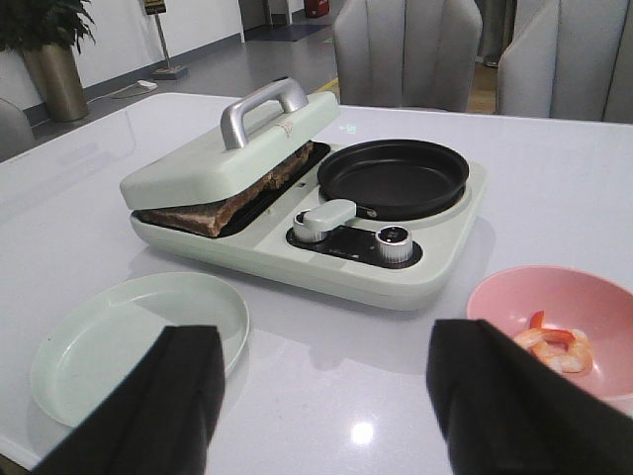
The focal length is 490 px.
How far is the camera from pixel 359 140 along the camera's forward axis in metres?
0.810

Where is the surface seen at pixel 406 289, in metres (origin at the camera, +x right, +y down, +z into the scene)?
(0.076, 0.052, 0.401)

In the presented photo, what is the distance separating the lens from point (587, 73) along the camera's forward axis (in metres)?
1.150

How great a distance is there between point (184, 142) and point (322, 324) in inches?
21.39

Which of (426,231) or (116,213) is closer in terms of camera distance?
(426,231)

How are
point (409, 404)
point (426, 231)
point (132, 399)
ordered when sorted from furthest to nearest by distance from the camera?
point (426, 231) > point (409, 404) > point (132, 399)

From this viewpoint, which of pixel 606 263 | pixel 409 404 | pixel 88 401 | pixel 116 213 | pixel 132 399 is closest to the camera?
pixel 132 399

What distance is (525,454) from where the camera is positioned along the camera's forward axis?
2.91 inches

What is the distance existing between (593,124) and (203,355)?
2.785 ft

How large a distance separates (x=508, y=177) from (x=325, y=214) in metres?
0.342

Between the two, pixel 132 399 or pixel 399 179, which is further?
pixel 399 179

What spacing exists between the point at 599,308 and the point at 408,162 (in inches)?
10.70

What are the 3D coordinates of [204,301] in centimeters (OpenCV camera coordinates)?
(-10.9, 7.4, 48.3)

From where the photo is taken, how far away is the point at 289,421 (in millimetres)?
368

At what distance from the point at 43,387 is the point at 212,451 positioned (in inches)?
6.36

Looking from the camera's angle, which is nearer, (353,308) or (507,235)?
(353,308)

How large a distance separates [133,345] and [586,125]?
0.733 m

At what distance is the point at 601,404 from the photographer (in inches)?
3.04

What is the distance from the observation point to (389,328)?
43.9 cm

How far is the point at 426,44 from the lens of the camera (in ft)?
5.470

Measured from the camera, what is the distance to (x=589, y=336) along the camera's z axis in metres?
0.385

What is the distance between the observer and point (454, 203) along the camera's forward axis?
495mm

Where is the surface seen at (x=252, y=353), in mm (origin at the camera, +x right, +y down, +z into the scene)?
(-54, 112, 426)
